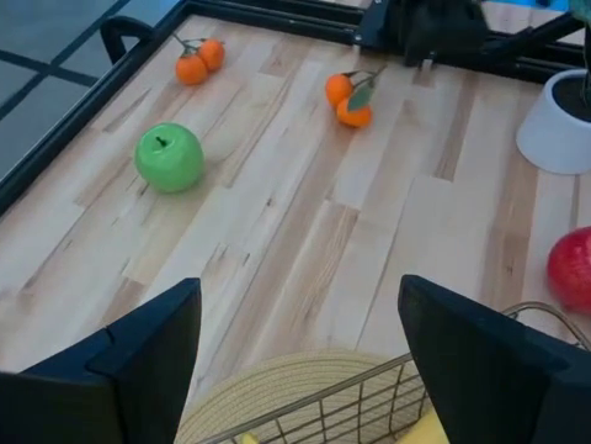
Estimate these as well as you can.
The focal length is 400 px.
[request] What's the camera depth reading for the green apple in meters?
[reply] 0.440 m
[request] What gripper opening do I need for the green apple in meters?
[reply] 0.075 m
